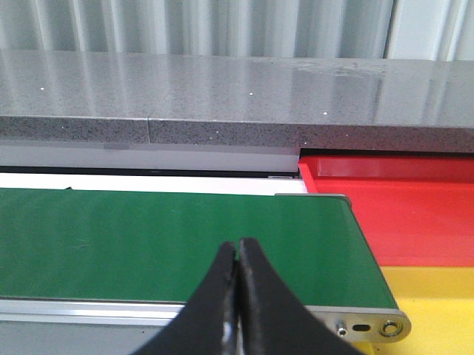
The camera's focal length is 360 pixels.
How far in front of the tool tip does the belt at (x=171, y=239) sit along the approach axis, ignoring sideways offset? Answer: 17.0 cm
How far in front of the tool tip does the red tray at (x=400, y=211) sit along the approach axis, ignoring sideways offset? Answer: 32.1 cm
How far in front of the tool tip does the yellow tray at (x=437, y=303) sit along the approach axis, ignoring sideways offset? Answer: 16.7 cm
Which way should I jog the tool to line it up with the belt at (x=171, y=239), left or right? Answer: Left
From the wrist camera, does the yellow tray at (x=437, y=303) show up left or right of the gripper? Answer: Right
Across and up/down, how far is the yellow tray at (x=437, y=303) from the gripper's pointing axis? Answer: Right 18.1 cm; down 15.9 cm
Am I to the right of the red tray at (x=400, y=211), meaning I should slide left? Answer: No
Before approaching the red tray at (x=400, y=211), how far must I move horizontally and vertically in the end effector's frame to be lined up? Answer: Right 21.2 cm; down 14.5 cm
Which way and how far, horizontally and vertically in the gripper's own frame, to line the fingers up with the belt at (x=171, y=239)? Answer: Left 5.6 cm; down 9.3 cm
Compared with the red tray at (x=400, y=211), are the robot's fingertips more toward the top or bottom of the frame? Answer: Bottom
